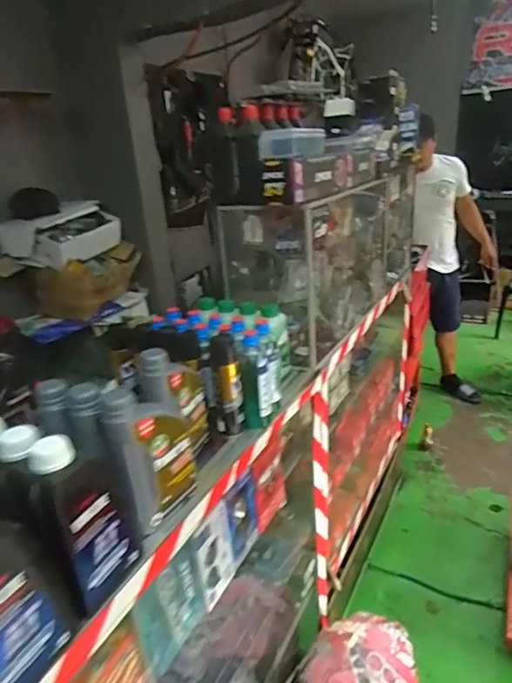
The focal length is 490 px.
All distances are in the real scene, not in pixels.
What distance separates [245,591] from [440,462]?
1.41 metres

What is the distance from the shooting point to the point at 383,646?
122.9 centimetres

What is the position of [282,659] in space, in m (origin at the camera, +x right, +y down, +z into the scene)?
(0.069, 0.826, 1.277)

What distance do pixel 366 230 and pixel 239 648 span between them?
3.553 ft

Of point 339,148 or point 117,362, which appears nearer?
point 117,362

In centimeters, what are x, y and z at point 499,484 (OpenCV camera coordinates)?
(118.2, 69.6, 238.8)

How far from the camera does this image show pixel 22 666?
50.4 cm

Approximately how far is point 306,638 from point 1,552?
1.19 meters

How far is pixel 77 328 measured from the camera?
2162 mm

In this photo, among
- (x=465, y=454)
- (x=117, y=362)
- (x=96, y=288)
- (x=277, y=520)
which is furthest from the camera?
(x=465, y=454)

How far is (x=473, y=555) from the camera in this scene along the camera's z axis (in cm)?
187.5

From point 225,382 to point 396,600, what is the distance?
1353 millimetres

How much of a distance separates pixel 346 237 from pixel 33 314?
57.74 inches

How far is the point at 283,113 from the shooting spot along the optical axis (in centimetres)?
114.0

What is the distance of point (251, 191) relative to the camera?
1.13 m

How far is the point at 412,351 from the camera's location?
2256 millimetres

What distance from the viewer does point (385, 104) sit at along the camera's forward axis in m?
1.41

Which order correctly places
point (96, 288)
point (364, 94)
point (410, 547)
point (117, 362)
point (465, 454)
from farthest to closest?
point (465, 454)
point (96, 288)
point (410, 547)
point (364, 94)
point (117, 362)

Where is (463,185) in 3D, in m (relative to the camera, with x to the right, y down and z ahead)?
(1.106, -0.833, 2.619)

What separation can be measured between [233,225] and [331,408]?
0.55 m

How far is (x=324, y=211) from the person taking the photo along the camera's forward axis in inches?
44.64

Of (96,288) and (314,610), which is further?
(96,288)
